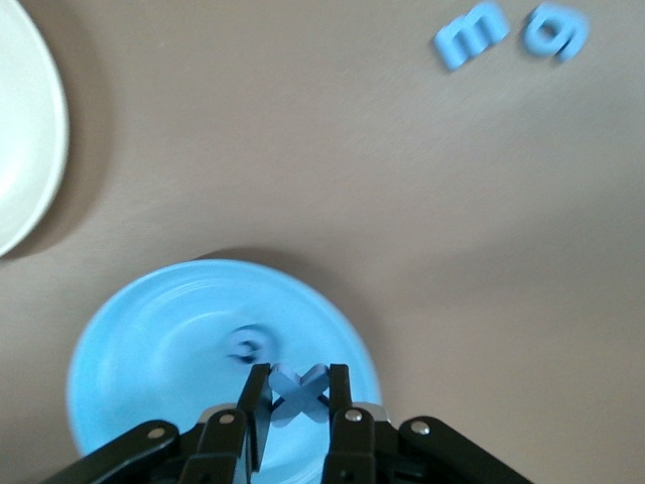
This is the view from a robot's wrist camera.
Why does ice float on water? Ice floats because it is less dense than liquid water.
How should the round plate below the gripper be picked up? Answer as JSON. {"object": "plate", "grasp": "by the rim", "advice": "keep it level so nothing on it slides off"}
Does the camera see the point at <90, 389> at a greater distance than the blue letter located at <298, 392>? Yes
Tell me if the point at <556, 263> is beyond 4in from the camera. Yes
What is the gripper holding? A blue letter x
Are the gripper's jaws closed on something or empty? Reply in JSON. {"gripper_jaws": "closed on something"}
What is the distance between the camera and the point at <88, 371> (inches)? About 9.9in
